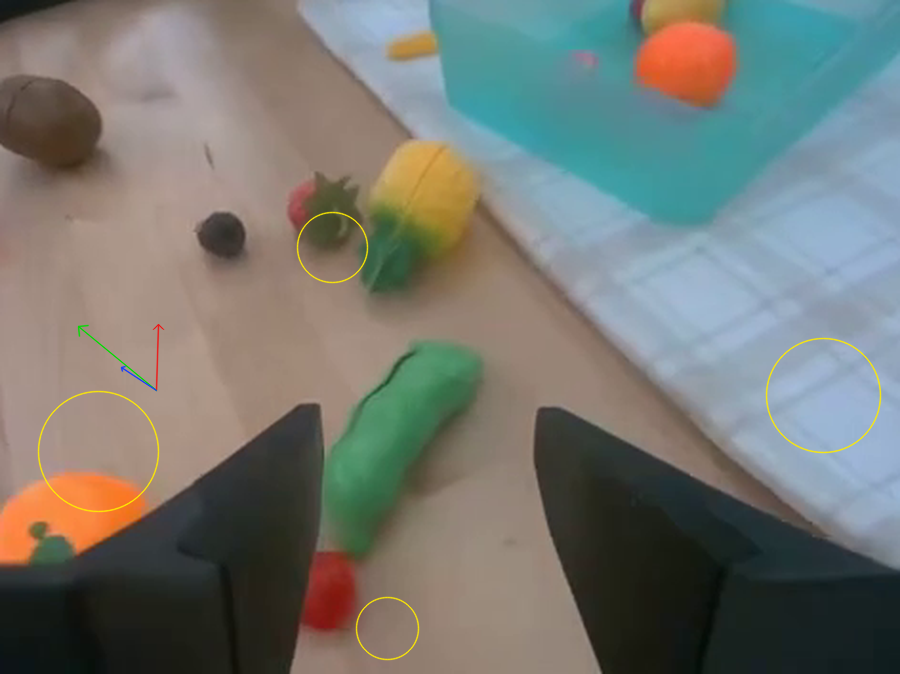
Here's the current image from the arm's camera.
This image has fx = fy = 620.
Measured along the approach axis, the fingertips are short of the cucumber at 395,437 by 9.5 cm.
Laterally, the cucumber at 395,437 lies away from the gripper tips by 0.6 cm left.
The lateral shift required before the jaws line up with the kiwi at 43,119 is 21.3 cm left.
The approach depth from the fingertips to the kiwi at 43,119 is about 28.5 cm.
